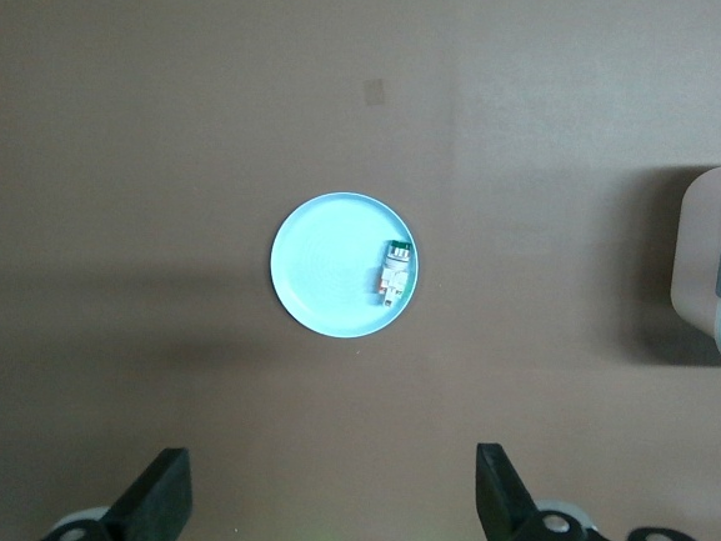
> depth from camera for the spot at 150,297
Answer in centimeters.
approx. 64.5 centimeters
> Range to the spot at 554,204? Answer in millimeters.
approx. 600 millimeters
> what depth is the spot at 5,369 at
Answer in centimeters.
approx. 67.4 centimeters
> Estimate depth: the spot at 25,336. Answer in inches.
approx. 26.1 inches
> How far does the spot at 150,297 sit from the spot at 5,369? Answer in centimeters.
approx. 23.9 centimeters
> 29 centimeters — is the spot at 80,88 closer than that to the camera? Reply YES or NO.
NO
